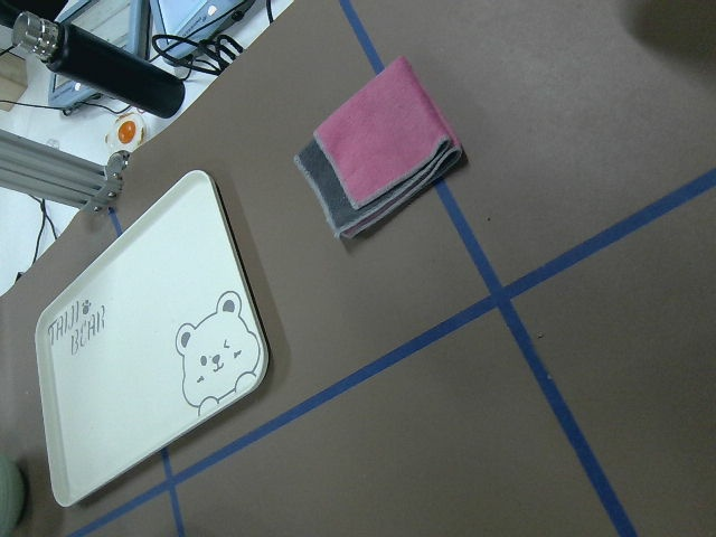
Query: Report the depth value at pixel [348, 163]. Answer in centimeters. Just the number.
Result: 46.1
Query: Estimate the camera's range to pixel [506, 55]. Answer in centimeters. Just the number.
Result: 40.3
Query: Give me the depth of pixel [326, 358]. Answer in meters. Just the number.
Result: 0.449
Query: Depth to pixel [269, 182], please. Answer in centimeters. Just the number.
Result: 52.7
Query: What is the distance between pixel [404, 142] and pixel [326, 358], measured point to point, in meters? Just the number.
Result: 0.196
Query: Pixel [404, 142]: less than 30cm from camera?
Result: nope
